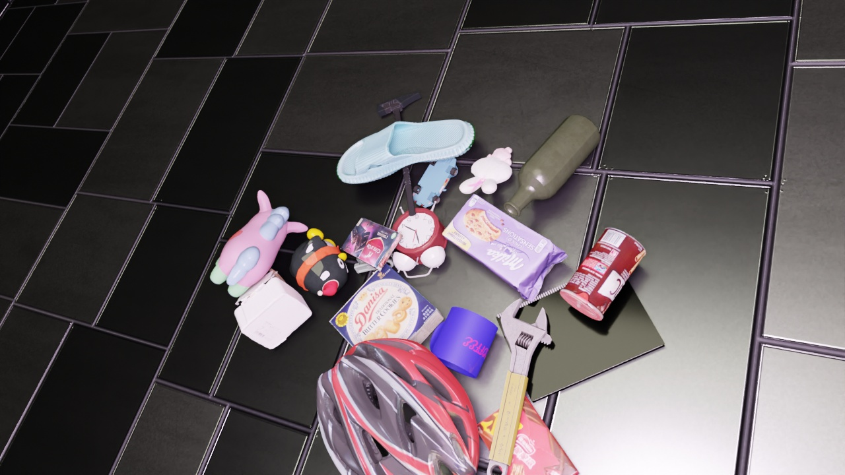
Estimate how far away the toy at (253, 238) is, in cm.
113.6
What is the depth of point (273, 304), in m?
1.059
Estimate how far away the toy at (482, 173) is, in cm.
108.4
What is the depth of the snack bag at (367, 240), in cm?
109.2
